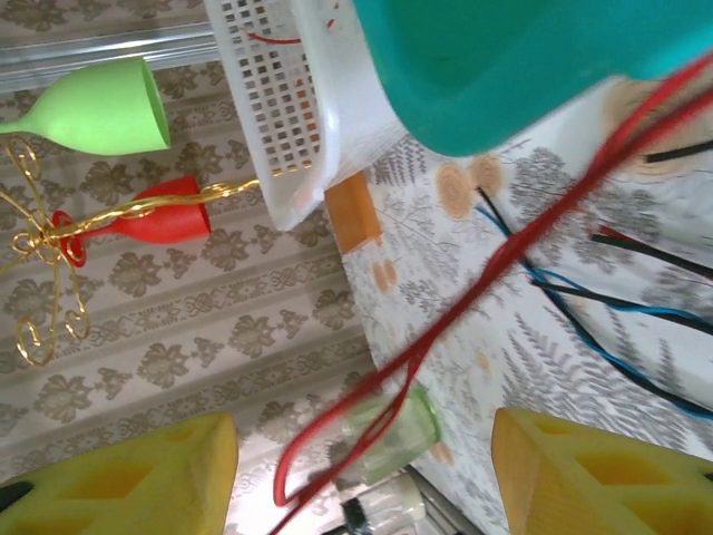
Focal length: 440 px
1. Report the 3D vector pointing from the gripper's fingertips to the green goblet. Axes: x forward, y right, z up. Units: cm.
(27.9, -22.3, 17.1)
